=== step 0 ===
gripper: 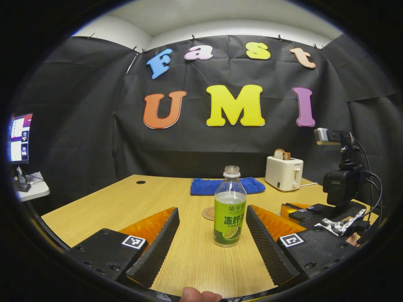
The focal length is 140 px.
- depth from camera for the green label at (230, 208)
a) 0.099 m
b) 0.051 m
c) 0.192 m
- c)
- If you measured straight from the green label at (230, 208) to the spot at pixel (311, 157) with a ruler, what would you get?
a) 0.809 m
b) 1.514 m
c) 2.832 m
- a)
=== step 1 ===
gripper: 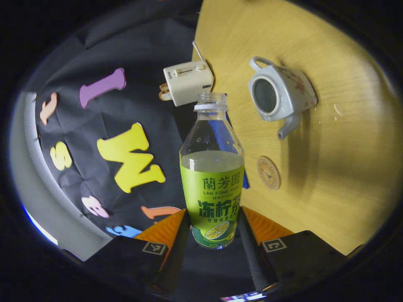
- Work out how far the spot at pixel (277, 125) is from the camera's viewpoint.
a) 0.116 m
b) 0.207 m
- b)
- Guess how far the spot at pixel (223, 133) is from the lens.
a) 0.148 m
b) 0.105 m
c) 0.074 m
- b)
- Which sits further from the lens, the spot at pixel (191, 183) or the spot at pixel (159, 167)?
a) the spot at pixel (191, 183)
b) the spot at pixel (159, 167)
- b)
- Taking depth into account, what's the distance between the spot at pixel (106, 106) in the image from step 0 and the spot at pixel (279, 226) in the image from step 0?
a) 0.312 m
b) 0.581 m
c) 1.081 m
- c)
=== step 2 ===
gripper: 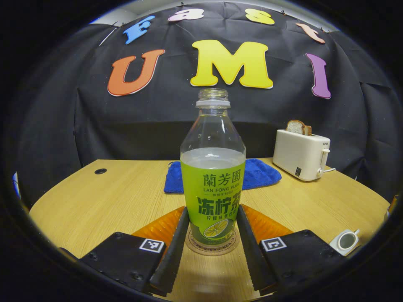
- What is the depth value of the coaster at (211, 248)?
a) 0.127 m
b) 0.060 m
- a)
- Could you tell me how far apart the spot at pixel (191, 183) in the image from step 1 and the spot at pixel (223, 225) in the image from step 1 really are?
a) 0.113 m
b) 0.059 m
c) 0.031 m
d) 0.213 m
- b)
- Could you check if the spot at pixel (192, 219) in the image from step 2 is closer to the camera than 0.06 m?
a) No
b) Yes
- a)
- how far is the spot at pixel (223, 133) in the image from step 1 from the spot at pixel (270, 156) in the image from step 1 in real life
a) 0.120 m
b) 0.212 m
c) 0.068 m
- b)
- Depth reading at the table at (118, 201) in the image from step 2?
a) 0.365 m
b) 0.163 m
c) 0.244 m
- c)
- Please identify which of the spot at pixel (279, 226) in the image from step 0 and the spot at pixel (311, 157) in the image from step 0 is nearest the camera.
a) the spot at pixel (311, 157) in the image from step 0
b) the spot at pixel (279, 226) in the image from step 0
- b)
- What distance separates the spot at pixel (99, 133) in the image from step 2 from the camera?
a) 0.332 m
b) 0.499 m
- b)
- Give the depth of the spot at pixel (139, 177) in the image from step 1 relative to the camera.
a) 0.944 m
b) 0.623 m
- b)
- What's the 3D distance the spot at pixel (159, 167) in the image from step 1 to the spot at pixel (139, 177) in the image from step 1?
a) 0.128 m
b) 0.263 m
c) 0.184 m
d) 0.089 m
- a)
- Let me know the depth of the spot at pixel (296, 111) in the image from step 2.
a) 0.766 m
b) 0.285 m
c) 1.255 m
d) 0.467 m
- d)
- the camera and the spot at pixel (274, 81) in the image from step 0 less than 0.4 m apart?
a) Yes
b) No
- b)
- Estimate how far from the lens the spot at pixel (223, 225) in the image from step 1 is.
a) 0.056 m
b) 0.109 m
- b)
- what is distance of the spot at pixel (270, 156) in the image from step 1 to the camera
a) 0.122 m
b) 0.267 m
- b)
